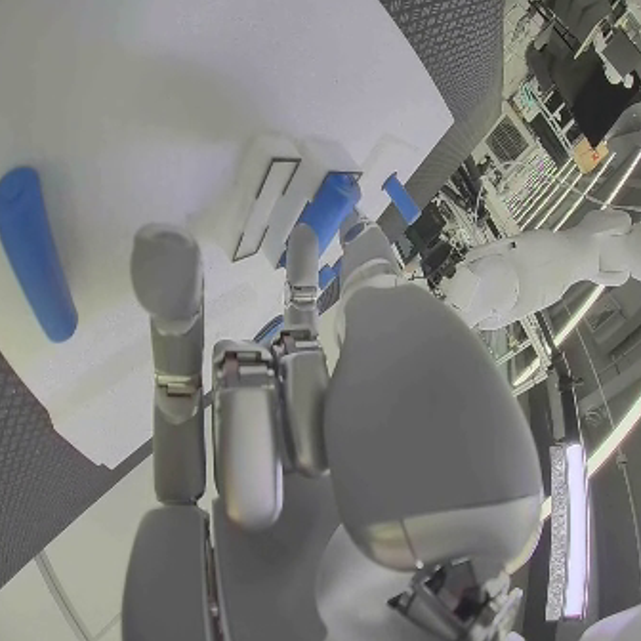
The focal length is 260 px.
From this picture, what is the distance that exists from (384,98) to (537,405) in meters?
2.995

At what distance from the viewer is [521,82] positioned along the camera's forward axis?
1733 mm

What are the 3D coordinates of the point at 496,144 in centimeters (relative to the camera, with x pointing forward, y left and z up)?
(194.5, -172.9, 141.2)

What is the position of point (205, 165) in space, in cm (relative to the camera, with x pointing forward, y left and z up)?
(9.3, 4.8, 5.0)

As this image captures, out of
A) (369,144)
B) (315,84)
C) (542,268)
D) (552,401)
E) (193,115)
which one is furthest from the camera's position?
(552,401)

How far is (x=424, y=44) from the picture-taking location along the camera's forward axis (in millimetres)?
124

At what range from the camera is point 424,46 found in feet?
0.412

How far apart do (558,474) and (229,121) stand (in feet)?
2.749

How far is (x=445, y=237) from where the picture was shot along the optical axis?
5.384ft

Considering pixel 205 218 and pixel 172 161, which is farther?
pixel 205 218

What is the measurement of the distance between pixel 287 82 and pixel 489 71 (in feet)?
0.997

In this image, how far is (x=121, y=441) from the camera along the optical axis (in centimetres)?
21.9

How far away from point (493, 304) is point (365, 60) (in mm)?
315

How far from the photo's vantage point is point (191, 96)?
0.067m

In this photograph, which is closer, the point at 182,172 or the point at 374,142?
the point at 182,172

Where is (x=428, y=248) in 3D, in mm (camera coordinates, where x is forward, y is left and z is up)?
(1683, -752, 403)

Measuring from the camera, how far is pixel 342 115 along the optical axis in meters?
0.128

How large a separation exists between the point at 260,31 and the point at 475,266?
1.148 feet

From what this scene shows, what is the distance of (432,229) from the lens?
1.693m

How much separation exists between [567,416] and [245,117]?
85.2cm

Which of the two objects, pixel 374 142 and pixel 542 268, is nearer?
pixel 374 142

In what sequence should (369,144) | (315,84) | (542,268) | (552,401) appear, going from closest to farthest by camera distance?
(315,84) → (369,144) → (542,268) → (552,401)

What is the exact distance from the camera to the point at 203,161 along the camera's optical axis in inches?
3.55
